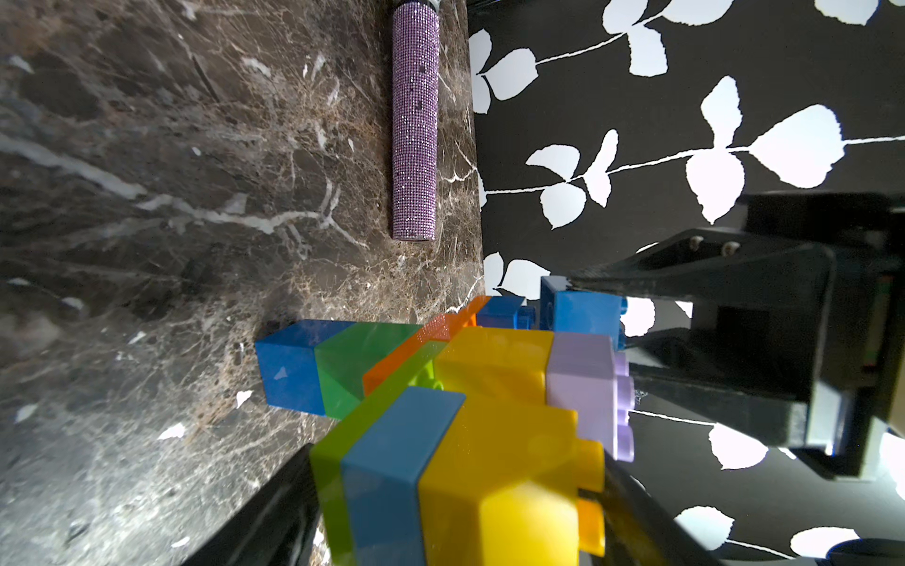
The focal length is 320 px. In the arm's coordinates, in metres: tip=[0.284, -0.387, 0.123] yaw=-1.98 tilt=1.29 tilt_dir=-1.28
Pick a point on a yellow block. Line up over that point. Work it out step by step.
Yellow block: at (491, 362)
Where the gripper would land: (205, 423)
Offset right in the picture ≈ 0.009 m
Offset up in the picture ≈ 0.026 m
Picture right, in the arm's axes = (cos(yaw), sin(yaw)) = (cos(-1.98), sin(-1.98)) = (-0.398, -0.917)
Picture up, in the arm's axes = (-sin(yaw), cos(yaw)) = (0.917, -0.398)
Move = offset right × picture right + offset up × picture up = 0.009 × (-0.398, -0.917) + 0.026 × (0.917, -0.398) = (0.020, -0.019) m
New position = tip + move = (0.284, -0.387) + (0.020, -0.019) = (0.304, -0.406) m
Distance to move = √(0.020² + (-0.019)²) = 0.028 m
Lined up before moving (within 0.02 m)? 0.028 ≥ 0.02, so no
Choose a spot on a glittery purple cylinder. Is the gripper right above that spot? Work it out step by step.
Glittery purple cylinder: at (416, 22)
Where the gripper would land: (205, 423)
Offset right in the picture ≈ 0.100 m
Offset up in the picture ≈ 0.272 m
Picture right, in the arm's axes = (cos(yaw), sin(yaw)) = (cos(-1.98), sin(-1.98)) = (-0.398, -0.917)
Picture up, in the arm's axes = (-sin(yaw), cos(yaw)) = (0.917, -0.398)
Move = offset right × picture right + offset up × picture up = 0.100 × (-0.398, -0.917) + 0.272 × (0.917, -0.398) = (0.210, -0.200) m
New position = tip + move = (0.284, -0.387) + (0.210, -0.200) = (0.494, -0.587) m
Distance to move = √(0.210² + (-0.200)²) = 0.290 m
Lined up (within 0.02 m)? 0.290 ≥ 0.02, so no
